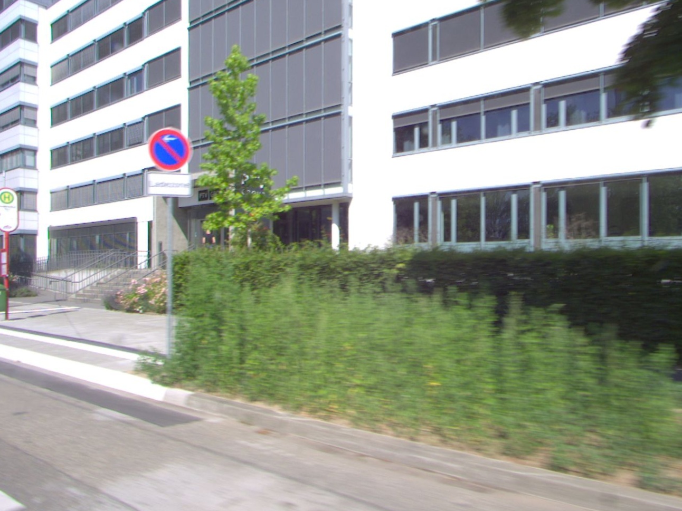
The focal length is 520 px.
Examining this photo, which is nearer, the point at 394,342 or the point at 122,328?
the point at 394,342

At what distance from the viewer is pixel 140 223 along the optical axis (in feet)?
107

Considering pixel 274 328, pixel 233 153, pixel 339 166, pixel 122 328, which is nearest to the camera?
pixel 274 328

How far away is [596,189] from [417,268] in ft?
38.1

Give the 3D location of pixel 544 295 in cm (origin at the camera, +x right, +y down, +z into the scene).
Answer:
(337, 63, 835)

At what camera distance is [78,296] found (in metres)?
23.1

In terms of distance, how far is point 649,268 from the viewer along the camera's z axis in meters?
7.31

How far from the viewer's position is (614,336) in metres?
7.60

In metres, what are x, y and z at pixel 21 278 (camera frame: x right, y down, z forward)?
(-19.72, 1.38, 33.63)

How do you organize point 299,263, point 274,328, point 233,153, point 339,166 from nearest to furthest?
point 274,328 → point 299,263 → point 233,153 → point 339,166

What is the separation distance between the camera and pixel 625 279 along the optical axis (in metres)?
7.53

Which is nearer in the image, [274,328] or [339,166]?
[274,328]

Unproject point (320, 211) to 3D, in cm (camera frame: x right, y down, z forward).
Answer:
(-100, -213, 2609)

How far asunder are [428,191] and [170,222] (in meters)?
14.8

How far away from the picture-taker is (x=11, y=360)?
9.62m

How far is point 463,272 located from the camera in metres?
9.32

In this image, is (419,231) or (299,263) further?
(419,231)

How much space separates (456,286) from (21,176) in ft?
136

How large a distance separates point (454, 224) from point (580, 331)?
18.7 meters

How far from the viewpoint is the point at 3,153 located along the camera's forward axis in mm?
43120

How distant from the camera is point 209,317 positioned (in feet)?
23.0

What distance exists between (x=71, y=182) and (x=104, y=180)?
16.7ft

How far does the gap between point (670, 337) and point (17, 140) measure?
45.7 meters
